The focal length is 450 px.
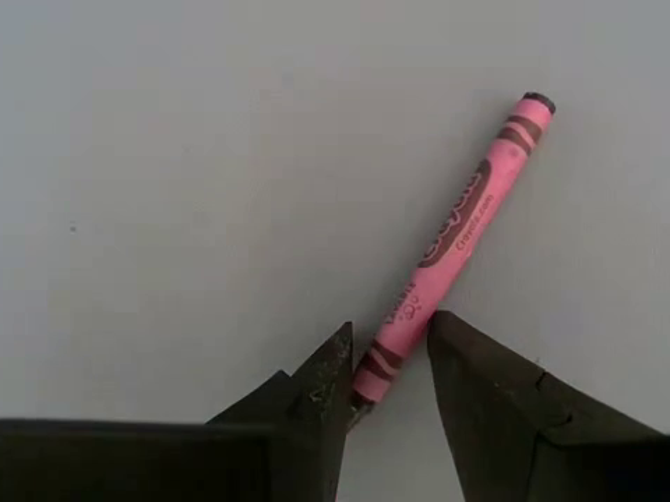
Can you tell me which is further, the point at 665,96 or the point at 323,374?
the point at 665,96

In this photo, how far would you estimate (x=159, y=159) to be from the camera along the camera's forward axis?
0.11 metres

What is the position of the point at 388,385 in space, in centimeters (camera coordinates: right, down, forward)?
(1.2, 3.1, 10.3)

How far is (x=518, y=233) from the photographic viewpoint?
0.11 metres

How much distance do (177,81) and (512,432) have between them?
101mm

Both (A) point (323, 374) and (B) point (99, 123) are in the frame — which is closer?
(A) point (323, 374)

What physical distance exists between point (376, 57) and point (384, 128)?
0.68 inches

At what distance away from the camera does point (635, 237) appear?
0.11 m

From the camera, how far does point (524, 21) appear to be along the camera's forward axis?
0.358ft

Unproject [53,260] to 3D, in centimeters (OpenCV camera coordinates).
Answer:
(-6.7, 0.2, 10.7)

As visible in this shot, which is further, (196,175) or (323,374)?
(196,175)

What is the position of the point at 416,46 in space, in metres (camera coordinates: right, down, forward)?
(0.020, -0.049, 0.109)

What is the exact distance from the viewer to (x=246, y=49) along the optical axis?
0.355ft

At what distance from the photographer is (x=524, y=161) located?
0.10 metres

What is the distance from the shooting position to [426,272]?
10.1 cm

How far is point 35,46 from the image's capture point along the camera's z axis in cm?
10.7

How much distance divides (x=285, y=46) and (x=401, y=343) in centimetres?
7.5

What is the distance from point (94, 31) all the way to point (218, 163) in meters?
0.04

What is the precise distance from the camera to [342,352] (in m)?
0.08

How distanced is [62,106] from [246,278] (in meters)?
0.06

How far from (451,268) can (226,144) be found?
0.06m
